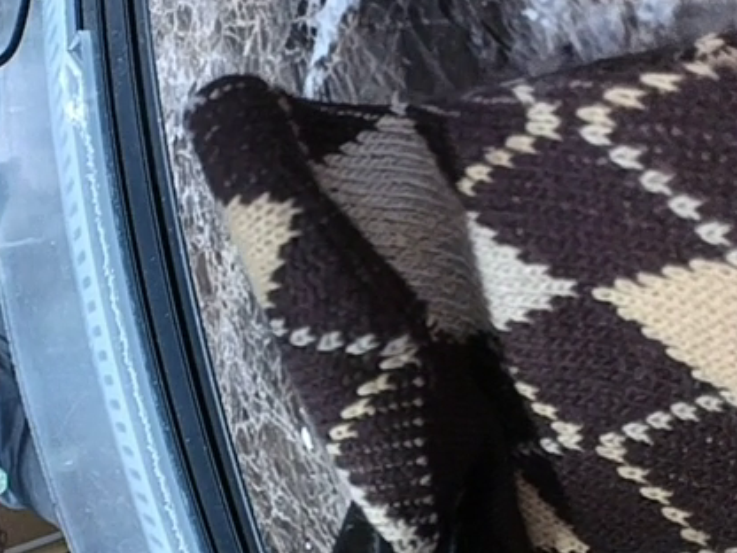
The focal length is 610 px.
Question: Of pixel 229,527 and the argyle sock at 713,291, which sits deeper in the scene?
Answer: Pixel 229,527.

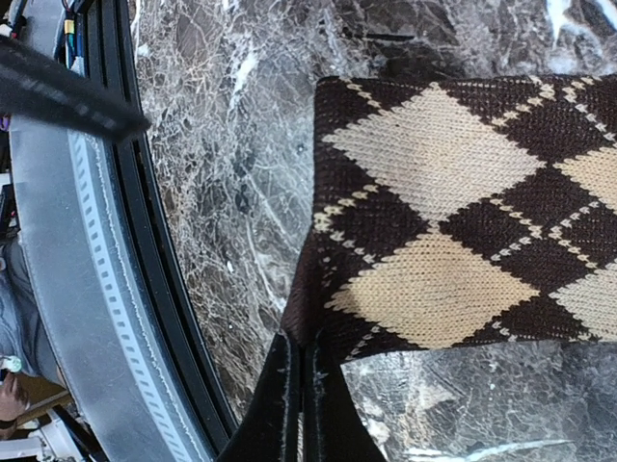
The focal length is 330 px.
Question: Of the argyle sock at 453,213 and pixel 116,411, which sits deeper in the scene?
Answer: Pixel 116,411.

